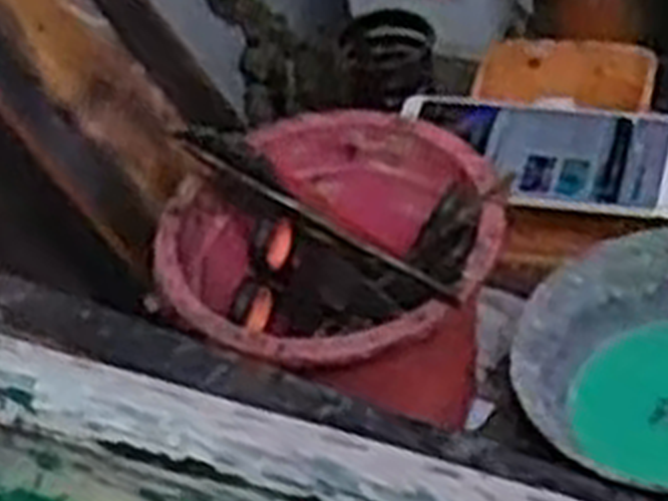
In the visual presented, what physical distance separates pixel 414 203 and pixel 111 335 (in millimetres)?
191

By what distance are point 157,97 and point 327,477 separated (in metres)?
0.359

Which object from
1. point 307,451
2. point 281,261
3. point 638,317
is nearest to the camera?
point 307,451

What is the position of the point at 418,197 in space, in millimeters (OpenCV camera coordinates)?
(40, -26, 740)

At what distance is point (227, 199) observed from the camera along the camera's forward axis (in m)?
0.730

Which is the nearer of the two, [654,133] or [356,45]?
[654,133]

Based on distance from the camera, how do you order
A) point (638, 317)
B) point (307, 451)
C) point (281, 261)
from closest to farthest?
point (307, 451) → point (281, 261) → point (638, 317)

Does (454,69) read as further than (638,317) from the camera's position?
Yes

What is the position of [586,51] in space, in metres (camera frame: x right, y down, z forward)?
(0.143, -0.113, 0.870)

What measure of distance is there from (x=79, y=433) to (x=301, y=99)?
0.989 ft

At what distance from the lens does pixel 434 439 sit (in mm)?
560

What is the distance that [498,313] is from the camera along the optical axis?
2.613 ft

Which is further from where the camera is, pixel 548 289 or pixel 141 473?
pixel 548 289

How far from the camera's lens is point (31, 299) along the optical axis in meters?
0.635

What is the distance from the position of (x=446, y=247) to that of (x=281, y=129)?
105 millimetres

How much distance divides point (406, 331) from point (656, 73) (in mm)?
305

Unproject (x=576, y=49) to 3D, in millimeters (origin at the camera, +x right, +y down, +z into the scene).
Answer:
(138, -114, 870)

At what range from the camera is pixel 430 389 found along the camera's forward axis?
729mm

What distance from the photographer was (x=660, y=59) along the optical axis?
0.870 m

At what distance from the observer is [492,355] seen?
783mm

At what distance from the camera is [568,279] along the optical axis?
2.431ft

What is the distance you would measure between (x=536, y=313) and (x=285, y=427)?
0.261 m

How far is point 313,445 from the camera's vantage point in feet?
1.630
